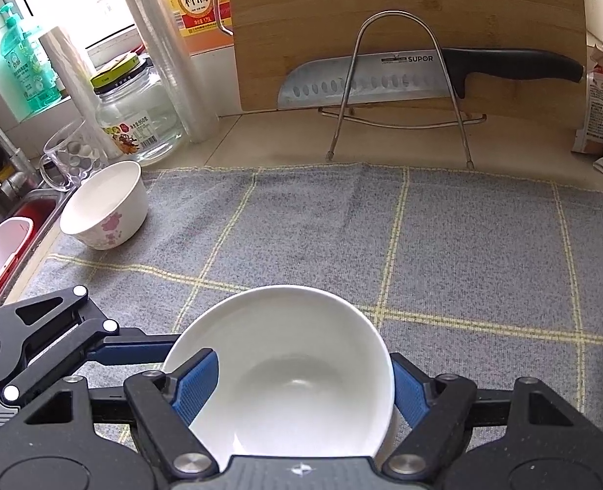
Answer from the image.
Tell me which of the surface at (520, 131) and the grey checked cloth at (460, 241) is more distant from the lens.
The surface at (520, 131) is further.
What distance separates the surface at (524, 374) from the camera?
The surface at (524, 374) sits about 19.0 centimetres away.
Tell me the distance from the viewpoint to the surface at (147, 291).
Its depth is about 30.7 centimetres.
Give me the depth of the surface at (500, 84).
The surface at (500, 84) sits about 26.8 centimetres away.
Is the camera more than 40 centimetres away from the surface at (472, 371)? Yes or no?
no
